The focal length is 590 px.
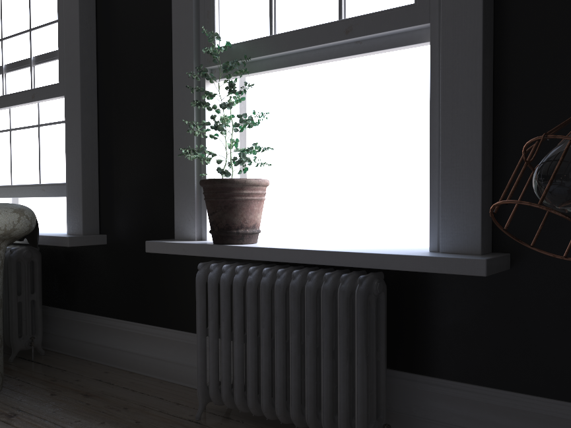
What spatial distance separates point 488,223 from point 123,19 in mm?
2813

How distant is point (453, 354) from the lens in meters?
2.59

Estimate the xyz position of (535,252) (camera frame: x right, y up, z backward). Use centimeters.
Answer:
(102, -16, -237)

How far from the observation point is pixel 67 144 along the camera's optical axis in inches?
164

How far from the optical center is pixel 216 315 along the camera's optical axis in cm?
299

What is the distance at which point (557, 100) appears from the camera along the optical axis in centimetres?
232

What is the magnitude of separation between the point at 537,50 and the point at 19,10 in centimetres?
392

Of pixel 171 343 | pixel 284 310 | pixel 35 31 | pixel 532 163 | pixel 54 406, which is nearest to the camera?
pixel 532 163

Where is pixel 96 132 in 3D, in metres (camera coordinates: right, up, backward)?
(-1.33, 0.57, -4.15)

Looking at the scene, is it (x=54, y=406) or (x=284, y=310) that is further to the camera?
(x=54, y=406)

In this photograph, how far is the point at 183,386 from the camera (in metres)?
3.60

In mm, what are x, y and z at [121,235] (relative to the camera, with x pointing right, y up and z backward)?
(-1119, -145, -4025)

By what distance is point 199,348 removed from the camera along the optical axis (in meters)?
3.03

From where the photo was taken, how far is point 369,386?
8.26 feet

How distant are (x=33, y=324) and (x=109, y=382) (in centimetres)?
107

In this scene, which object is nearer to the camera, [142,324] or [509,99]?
[509,99]

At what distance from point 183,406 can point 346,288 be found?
52.6 inches

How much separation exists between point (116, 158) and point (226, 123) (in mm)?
1261

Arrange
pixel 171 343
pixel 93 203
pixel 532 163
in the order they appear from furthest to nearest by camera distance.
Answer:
pixel 93 203 → pixel 171 343 → pixel 532 163

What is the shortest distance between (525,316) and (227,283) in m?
1.39

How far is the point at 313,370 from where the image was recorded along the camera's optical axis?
8.58 ft

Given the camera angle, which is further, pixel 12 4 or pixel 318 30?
pixel 12 4

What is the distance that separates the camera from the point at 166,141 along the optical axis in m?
3.73
